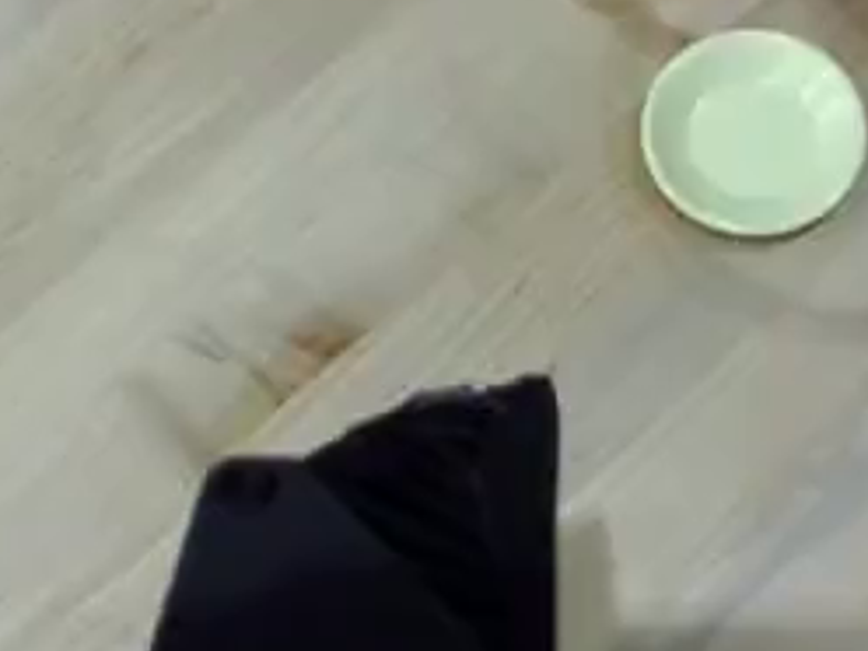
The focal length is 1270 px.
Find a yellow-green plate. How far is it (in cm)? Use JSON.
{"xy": [754, 120], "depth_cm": 46.1}
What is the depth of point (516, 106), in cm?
47.2
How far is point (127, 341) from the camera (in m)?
0.453
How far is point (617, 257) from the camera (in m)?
0.453
